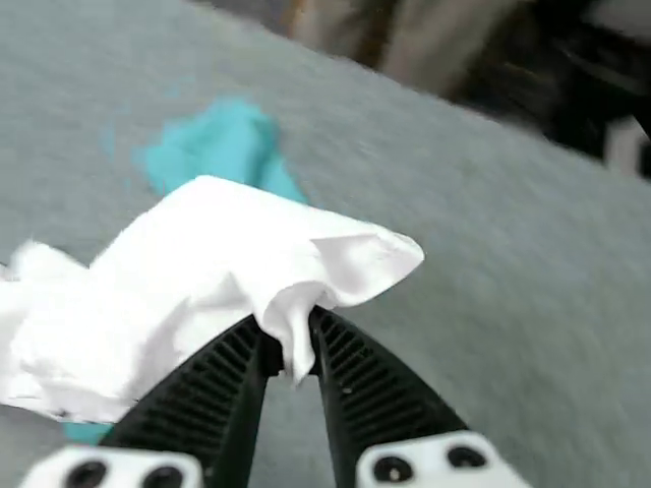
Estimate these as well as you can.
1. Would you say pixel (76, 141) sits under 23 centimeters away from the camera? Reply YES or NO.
NO.
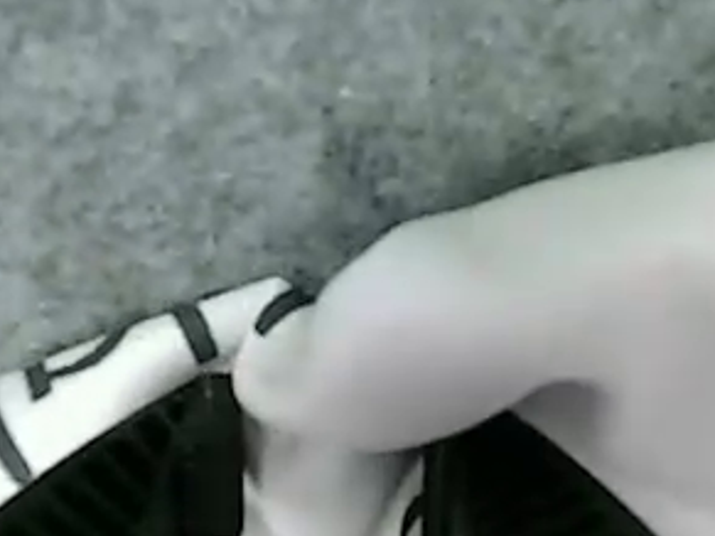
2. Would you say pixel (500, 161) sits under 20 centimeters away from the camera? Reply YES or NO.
YES.
